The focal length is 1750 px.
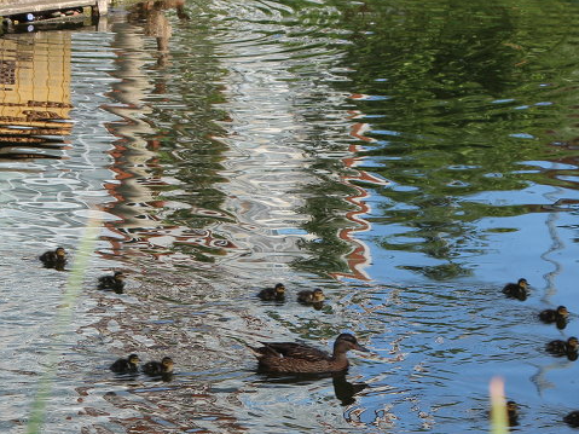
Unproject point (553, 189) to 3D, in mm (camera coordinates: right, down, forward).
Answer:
(2080, -219, 13820)

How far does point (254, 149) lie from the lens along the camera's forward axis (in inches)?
574

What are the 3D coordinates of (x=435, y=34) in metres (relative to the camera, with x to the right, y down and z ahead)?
(1.54, -1.92, 18.37)

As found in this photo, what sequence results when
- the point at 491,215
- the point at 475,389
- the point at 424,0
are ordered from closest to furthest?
the point at 475,389 → the point at 491,215 → the point at 424,0

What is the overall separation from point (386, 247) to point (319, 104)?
3685 mm

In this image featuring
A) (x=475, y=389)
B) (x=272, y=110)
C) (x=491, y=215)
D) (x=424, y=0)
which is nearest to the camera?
(x=475, y=389)

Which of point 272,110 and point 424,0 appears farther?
point 424,0

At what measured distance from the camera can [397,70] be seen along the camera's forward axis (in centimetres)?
1706

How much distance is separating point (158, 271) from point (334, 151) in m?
3.12

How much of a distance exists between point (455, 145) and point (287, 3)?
5.23 metres

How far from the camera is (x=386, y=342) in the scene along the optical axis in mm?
10914

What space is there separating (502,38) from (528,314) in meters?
7.34

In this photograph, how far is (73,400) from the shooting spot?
9.96 m

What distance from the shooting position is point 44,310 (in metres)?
11.1

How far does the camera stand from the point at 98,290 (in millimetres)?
11626

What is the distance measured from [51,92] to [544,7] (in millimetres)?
6075

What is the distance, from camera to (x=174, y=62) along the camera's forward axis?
1720 cm

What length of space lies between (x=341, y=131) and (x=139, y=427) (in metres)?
5.94

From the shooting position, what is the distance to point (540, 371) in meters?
10.6

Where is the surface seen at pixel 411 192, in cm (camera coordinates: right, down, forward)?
(95, -19, 1366)

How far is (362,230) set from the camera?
12.8 meters

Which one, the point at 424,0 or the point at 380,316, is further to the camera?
the point at 424,0
